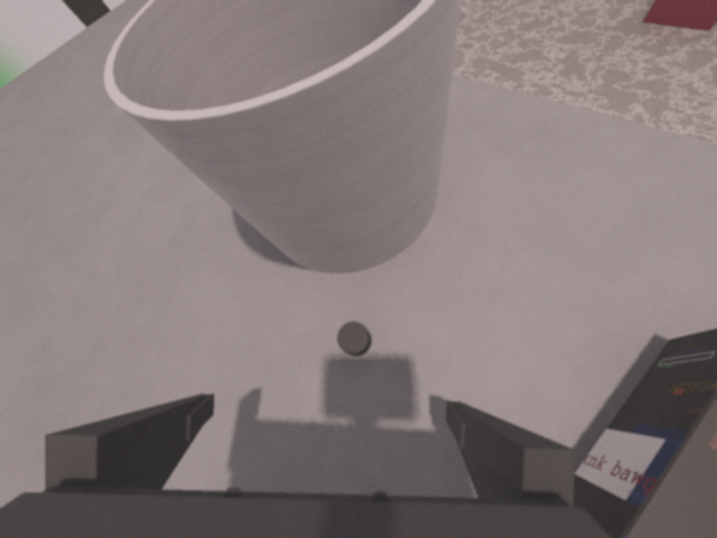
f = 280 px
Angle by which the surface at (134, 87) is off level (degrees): 89°
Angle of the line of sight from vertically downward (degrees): 28°
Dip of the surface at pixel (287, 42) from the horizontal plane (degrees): 88°
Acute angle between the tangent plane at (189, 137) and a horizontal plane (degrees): 89°
